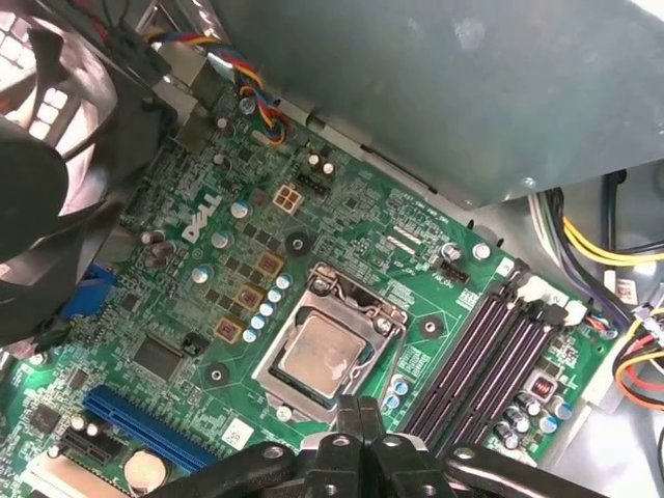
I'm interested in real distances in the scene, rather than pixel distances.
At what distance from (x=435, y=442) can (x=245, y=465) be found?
12.5 cm

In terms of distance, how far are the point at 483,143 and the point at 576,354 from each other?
131mm

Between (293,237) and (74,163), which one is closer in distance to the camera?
(74,163)

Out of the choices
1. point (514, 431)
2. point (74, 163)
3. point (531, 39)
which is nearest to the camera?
point (531, 39)

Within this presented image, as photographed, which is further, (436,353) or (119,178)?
(436,353)

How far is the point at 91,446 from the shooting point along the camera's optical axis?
0.188m

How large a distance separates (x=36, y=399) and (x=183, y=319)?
0.083 meters

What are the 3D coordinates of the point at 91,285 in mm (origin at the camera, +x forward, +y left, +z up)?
(182, 107, -14)

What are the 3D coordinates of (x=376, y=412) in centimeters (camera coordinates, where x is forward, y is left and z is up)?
(13.5, -1.4, -5.2)

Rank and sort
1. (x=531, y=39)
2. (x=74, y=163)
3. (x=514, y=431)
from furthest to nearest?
(x=514, y=431) → (x=74, y=163) → (x=531, y=39)

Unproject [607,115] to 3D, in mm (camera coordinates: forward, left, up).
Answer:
(78, -53, 27)

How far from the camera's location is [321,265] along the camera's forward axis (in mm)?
191

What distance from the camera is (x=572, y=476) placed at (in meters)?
0.213

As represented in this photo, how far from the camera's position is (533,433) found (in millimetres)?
197

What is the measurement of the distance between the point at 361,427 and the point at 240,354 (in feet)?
0.297

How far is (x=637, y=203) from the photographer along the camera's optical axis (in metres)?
0.204

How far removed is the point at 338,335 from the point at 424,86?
11.6 cm

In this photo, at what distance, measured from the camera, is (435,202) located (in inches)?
7.99

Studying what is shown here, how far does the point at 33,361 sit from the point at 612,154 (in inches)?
9.60

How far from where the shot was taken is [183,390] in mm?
198

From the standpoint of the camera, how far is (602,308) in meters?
0.189

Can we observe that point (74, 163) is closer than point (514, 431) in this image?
Yes

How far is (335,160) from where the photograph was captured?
19.5 centimetres
